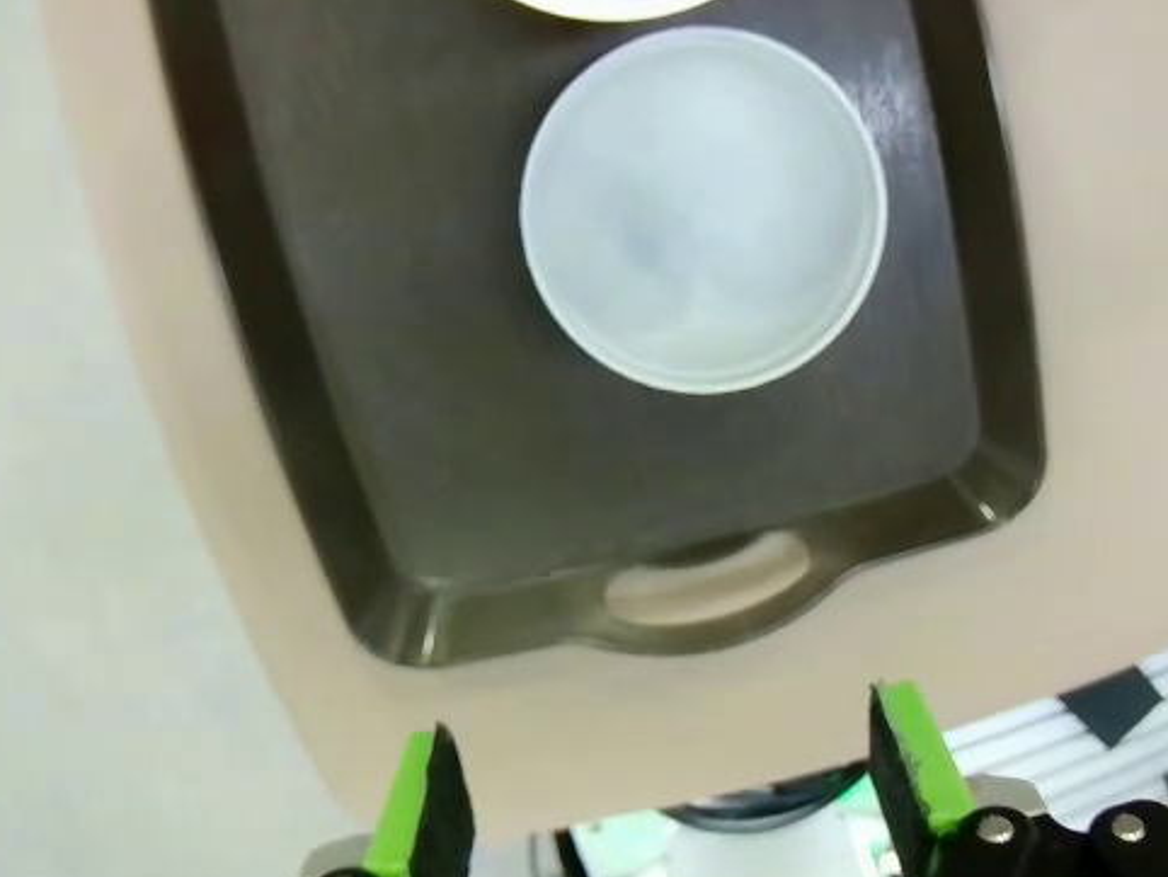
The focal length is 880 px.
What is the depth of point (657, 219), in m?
0.300
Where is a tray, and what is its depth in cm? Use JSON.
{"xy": [500, 497], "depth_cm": 34.4}
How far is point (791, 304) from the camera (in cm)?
29.2
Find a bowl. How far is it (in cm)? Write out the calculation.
Position in the image: (706, 182)
Opposite edges: (703, 27), (703, 393)
Apparent size = 393 − 27 = 366 px
True size ≈ 12.7 cm
Distance = focal length × true size / apparent size = 880 × 12.7 / 366 = 30.5 cm
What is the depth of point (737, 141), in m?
0.291
